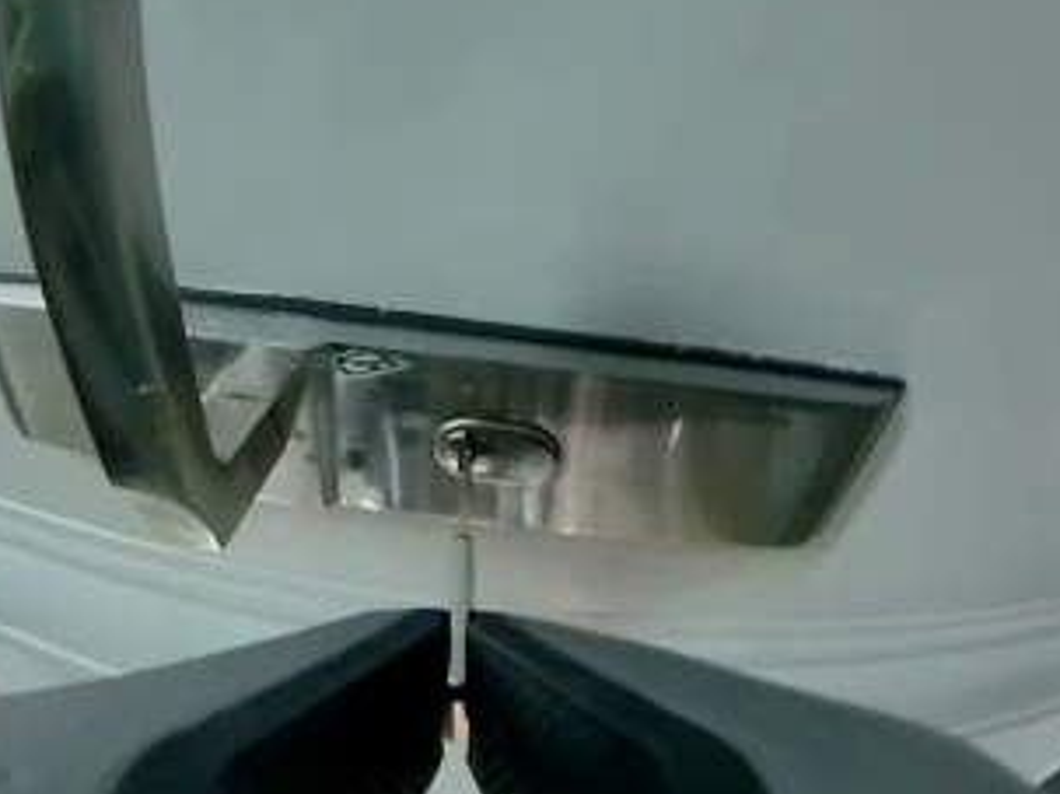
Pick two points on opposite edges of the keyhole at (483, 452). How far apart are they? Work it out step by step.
Real span ≈ 3.6 cm
Edges: (435, 452), (561, 452)
Span in pixels = 561 − 435 = 126 px
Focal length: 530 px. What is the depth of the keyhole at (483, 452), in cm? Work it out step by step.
Depth = focal length × real span / span in pixels = 530 × 3.6 / 126 = 15.1 cm
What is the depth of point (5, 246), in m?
0.145
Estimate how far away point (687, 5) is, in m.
0.100
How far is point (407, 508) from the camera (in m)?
0.164
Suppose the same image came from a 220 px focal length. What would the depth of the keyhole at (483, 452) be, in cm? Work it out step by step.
Depth = focal length × real span / span in pixels = 220 × 3.6 / 126 = 6.3 cm
